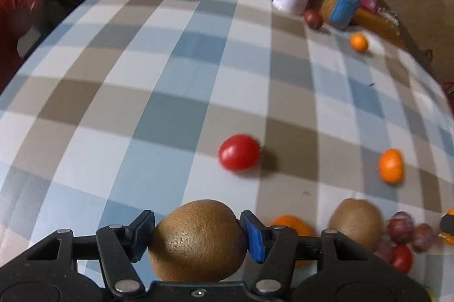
Suppose the mandarin at [391, 165] stays put and the brown kiwi is blown toward it. Would the brown kiwi drift to the right in the photo?
Answer:
Yes.
If the brown kiwi and the mandarin at [391, 165] were packed into a tray keeping their left-to-right order from the photo, which end would the mandarin at [391, 165] go in, left or right?
Answer:
Right.
If both were the same real size, which would look bigger in the photo: the brown kiwi or the red tomato at [239, 153]?
Answer:
The brown kiwi.
